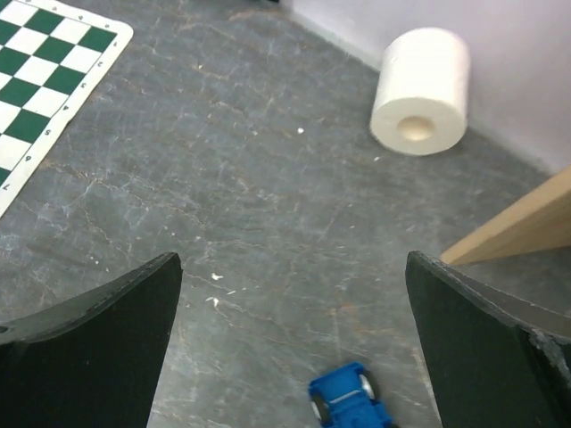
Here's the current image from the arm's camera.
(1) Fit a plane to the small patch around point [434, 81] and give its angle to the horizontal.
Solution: 3 degrees
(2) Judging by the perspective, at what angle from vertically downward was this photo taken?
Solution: 24 degrees
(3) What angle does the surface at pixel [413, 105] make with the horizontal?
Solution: 85 degrees
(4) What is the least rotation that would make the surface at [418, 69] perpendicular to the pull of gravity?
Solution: 23 degrees
